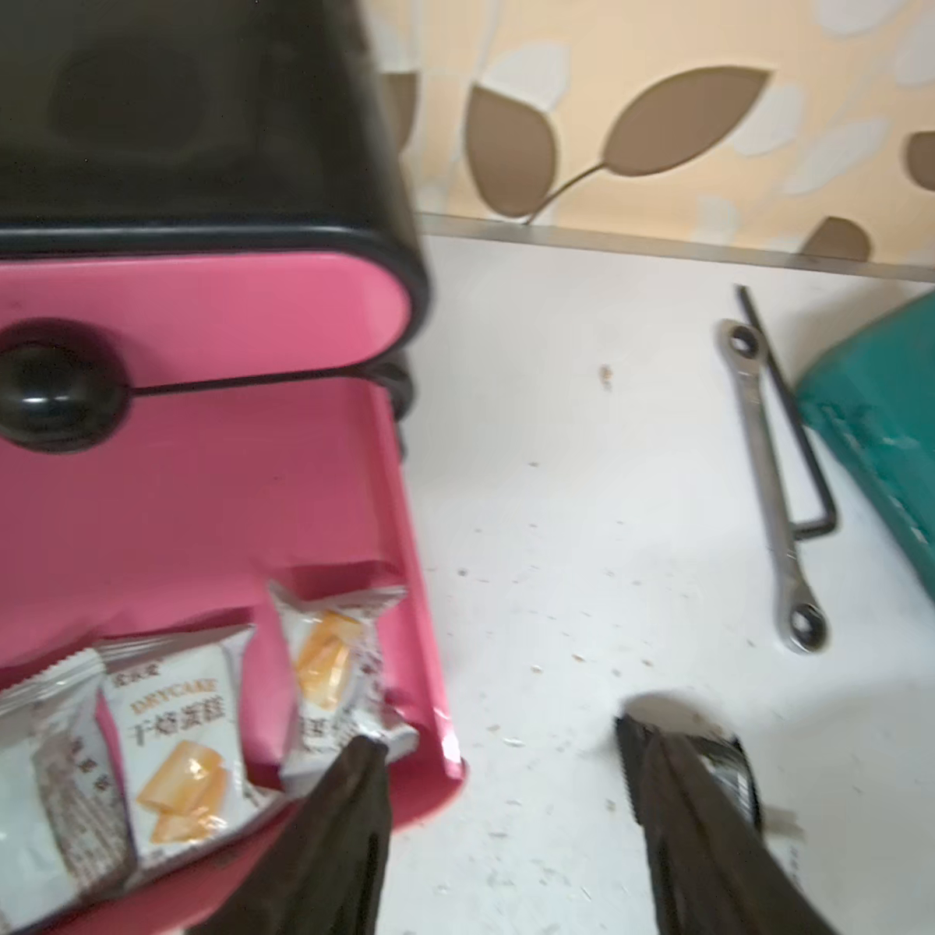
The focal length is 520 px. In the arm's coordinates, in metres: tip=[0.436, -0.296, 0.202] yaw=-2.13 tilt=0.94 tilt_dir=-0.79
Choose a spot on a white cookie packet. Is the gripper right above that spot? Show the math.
White cookie packet: at (171, 689)
Going straight down, the gripper lands at: (419, 740)
Error right in the picture ≈ -0.091 m
Error up in the picture ≈ 0.015 m
Picture right, in the arm's axes = (cos(yaw), sin(yaw)) = (cos(-2.13), sin(-2.13)) = (-0.531, -0.848)
Picture up, in the arm's axes = (-sin(yaw), cos(yaw)) = (0.848, -0.531)
Move = error right * picture right + error up * picture up = -0.091 * (-0.531, -0.848) + 0.015 * (0.848, -0.531) = (0.061, 0.069) m
Goal = tip + move = (0.436, -0.296) + (0.061, 0.069) = (0.497, -0.227) m
Length of the move = sqrt(0.061^2 + 0.069^2) = 0.092 m
Lined up (within 0.02 m)? 0.092 >= 0.02, so no
